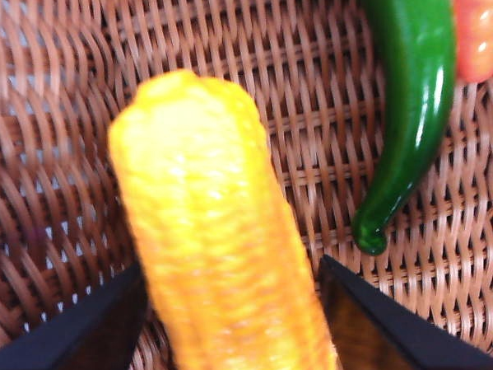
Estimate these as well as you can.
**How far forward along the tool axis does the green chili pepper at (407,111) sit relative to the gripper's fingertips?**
Roughly 15 mm.

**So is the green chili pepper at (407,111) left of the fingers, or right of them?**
Looks like right.

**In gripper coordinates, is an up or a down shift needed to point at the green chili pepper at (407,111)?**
It's up.

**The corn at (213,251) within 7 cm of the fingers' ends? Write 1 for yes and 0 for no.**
1

